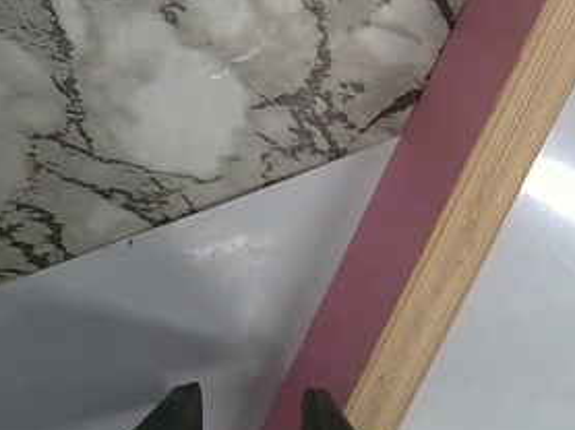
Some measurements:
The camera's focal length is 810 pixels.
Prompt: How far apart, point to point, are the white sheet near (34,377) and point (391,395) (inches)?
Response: Roughly 2.6in.

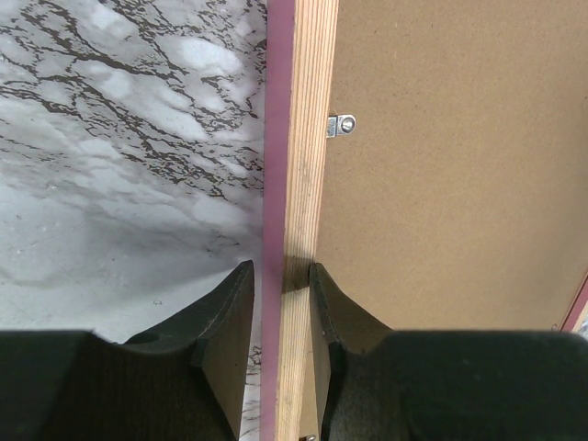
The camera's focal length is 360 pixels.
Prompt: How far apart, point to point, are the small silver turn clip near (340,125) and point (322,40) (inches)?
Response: Roughly 1.3in.

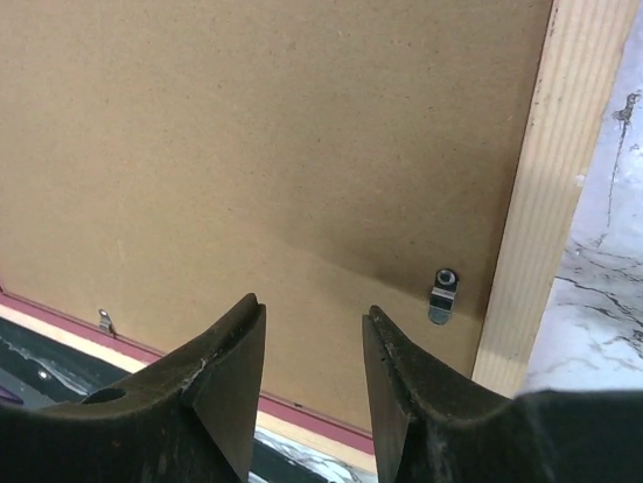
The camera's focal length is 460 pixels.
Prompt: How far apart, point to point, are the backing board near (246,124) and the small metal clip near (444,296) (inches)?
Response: Roughly 3.5in.

